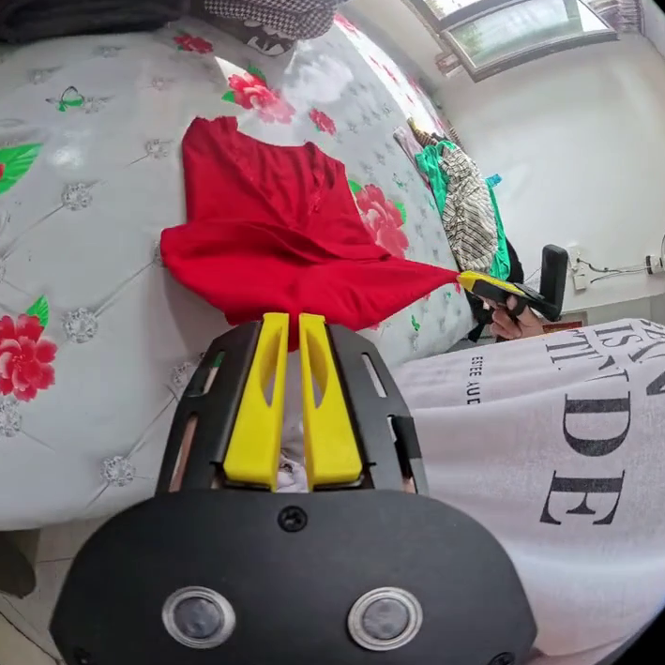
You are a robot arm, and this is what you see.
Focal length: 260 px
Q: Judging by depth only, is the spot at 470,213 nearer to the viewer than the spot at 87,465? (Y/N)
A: N.
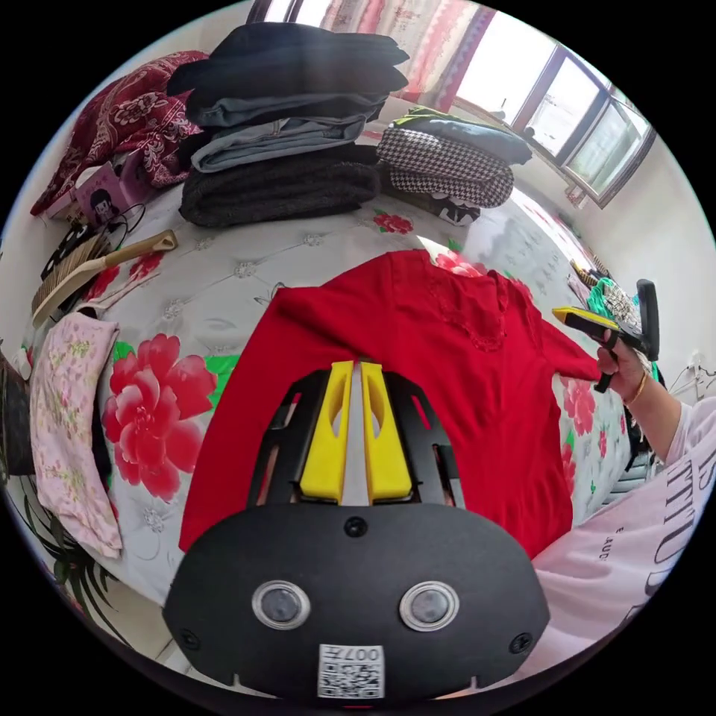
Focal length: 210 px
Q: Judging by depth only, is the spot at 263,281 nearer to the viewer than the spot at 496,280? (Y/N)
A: Y.
